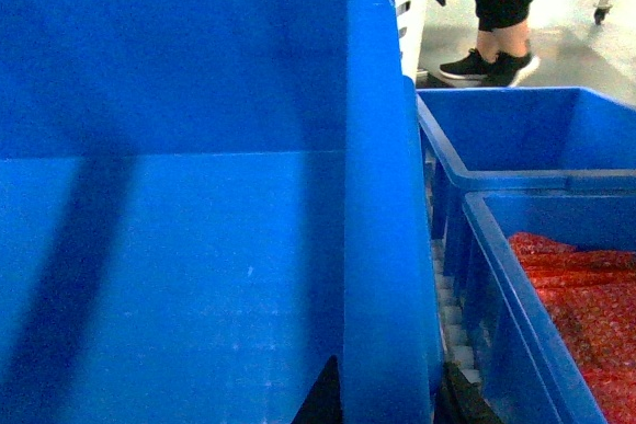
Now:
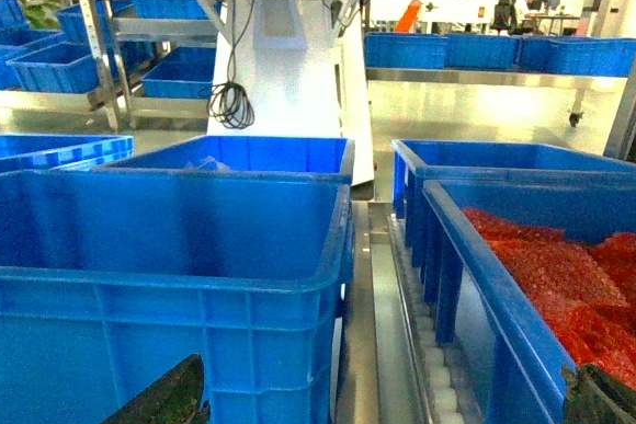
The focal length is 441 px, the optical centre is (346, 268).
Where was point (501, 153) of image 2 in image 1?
[537, 102]
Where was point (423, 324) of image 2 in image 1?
[463, 358]
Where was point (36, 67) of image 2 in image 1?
out of view
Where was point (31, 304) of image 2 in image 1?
out of view
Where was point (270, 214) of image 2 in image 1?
hidden
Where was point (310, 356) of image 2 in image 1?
out of view
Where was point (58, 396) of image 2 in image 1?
out of view
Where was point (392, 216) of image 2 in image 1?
hidden
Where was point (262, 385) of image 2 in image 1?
out of view
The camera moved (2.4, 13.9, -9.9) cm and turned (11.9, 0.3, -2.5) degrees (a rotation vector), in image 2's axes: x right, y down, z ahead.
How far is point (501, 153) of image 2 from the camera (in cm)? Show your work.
In image 1: (537, 102)
Lens distortion: small
Without the rotation = (537, 102) rotated by (-11.9, -0.3, 2.5) degrees = (529, 208)
Parallax in y = 208 - 153 = 55 px
Pixels from centre = 208 - 268 = -60 px
Depth = (focal length * move down - pixels from centre * move ahead) / parallax = (441 * 13.9 - (-60) * (-9.9)) / 55 = (6129.9 - 594) / 55 = 5535.9 / 55 = 100.7 cm
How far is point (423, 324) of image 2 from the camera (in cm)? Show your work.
In image 1: (463, 358)
Lens distortion: small
Without the rotation = (463, 358) rotated by (-11.9, -0.3, 2.5) degrees = (462, 464)
Parallax in y = 464 - 324 = 140 px
Pixels from centre = 464 - 268 = 196 px
Depth = (focal length * move down - pixels from centre * move ahead) / parallax = (441 * 13.9 - 196 * (-9.9)) / 140 = (6129.9 - (-1940.4)) / 140 = 8070.3 / 140 = 57.6 cm
